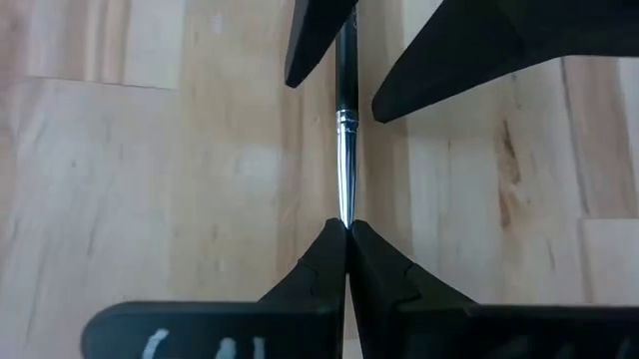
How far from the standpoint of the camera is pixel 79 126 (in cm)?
10.0

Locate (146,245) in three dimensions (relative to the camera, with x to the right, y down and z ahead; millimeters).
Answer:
(-55, 20, 100)

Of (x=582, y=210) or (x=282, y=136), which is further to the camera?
(x=582, y=210)

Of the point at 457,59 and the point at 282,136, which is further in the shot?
the point at 282,136

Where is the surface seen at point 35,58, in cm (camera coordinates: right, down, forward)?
(-8.8, -3.8, 9.9)

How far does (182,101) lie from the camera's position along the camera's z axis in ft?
0.357

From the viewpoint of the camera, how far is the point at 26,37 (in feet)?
0.323

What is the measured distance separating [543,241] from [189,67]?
0.163m

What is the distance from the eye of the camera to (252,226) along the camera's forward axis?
0.110 m

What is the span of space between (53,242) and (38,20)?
0.069 metres

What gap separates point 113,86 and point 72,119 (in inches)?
0.62

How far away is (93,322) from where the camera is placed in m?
0.034

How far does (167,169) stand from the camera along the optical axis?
10.5 cm

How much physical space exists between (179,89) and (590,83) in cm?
19.6

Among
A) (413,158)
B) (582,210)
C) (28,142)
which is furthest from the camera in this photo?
(582,210)

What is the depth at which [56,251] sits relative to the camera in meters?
0.094

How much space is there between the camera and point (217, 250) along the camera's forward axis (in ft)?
0.348
